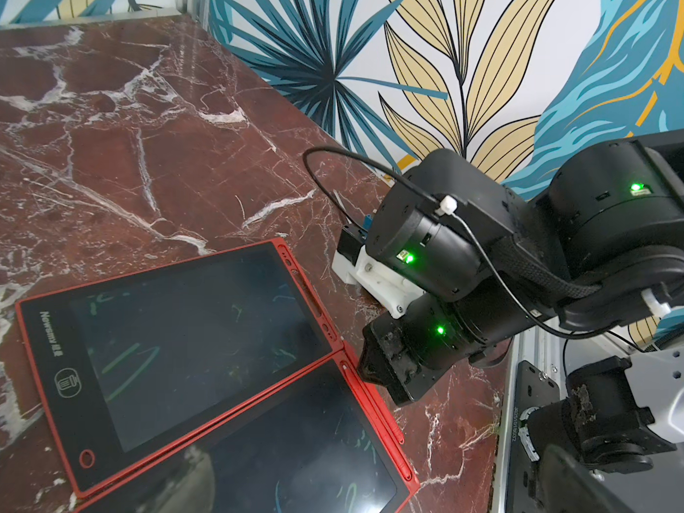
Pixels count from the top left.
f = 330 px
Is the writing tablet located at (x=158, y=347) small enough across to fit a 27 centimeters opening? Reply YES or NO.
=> YES
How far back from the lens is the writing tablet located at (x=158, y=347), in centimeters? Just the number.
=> 27.3
